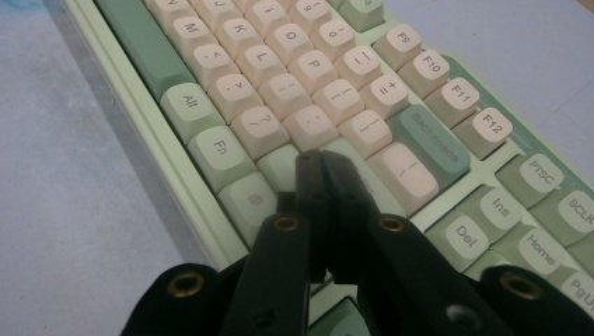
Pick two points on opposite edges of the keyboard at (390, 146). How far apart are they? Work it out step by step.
Real span ≈ 19.5 cm
Edge pixels: (126, 112), (574, 170)
Apparent span = √((574 − 126)² + (170 − 112)²) = 452 px
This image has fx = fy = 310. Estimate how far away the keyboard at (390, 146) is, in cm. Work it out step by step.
Distance from the camera = focal length × real span ÷ apparent span = 310 × 19.5 ÷ 452 = 13.4 cm
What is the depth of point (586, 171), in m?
0.184
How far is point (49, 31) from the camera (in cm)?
15.3
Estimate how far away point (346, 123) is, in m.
0.126
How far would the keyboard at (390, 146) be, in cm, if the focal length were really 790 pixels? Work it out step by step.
Distance from the camera = focal length × real span ÷ apparent span = 790 × 19.5 ÷ 452 = 34.1 cm
